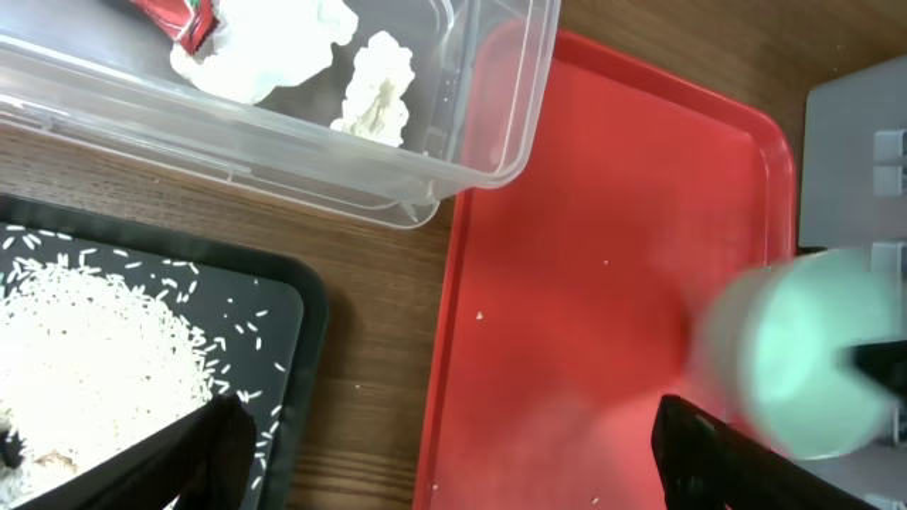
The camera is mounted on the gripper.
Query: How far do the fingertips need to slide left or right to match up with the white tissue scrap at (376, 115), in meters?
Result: 0.043 meters left
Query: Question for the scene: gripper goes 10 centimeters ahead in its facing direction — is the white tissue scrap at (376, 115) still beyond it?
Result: yes
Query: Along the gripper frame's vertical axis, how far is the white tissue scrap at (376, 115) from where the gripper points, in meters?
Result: 0.030 meters up
